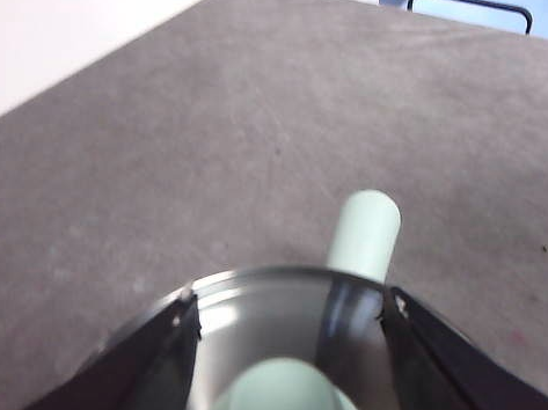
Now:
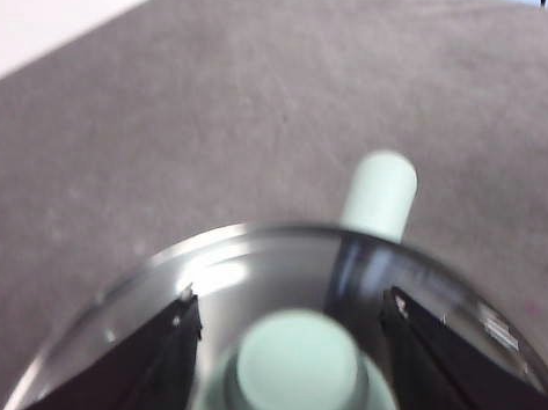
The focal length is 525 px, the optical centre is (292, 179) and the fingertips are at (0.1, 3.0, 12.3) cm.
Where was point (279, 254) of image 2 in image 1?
[271, 296]
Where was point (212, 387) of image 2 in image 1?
out of view
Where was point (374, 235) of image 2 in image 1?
[360, 276]
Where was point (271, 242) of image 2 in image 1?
[264, 284]
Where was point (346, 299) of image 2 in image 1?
[334, 338]
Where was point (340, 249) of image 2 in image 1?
[330, 289]
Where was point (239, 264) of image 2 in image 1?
[234, 305]
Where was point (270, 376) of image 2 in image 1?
out of view
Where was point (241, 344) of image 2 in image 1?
[232, 391]
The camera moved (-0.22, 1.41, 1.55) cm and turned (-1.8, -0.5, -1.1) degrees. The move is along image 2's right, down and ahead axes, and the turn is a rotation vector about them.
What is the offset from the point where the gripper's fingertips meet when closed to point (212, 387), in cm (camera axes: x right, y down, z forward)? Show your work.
Same point in image 1: out of view, so can't triangulate
Depth by eye ≈ 12.9 cm
Right of the camera = (x − centre x) × depth / focal length = (212 − 292) × 12.9 / 525 = -2.0 cm
Down from the camera = (y − centre y) × depth / focal length = (387 − 179) × 12.9 / 525 = 5.1 cm
From the fingertips = (right, down, depth) − fingertips = (-2.0, 5.1, 12.9) − (0.1, 3.0, 12.3) = (-2.1, 2.1, 0.6) cm
Between the fingers? no
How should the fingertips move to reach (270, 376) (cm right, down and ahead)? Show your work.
Same point in image 1: out of view, so can't triangulate
Depth by eye ≈ 11.1 cm
Right of the camera = (x − centre x) × depth / focal length = (270 − 292) × 11.1 / 525 = -0.5 cm
Down from the camera = (y − centre y) × depth / focal length = (376 − 179) × 11.1 / 525 = 4.2 cm
From the fingertips = (right, down, depth) − fingertips = (-0.5, 4.2, 11.1) − (0.1, 3.0, 12.3) = (-0.6, 1.2, -1.2) cm
Between the fingers? yes
